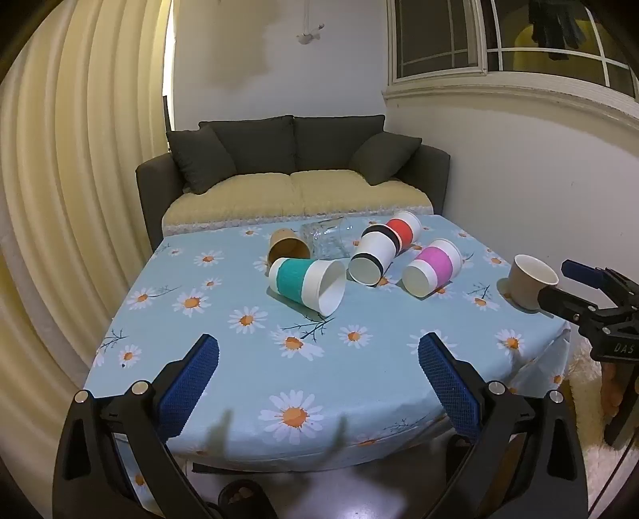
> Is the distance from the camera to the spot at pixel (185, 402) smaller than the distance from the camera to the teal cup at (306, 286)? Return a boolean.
true
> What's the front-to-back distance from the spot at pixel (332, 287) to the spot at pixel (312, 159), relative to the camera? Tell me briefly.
The spot at pixel (312, 159) is farther by 0.956 metres.
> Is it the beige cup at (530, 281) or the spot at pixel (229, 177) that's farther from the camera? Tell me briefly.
the spot at pixel (229, 177)
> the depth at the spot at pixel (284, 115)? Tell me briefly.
Roughly 1.206 metres.
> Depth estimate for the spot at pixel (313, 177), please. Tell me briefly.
1.152 metres from the camera.
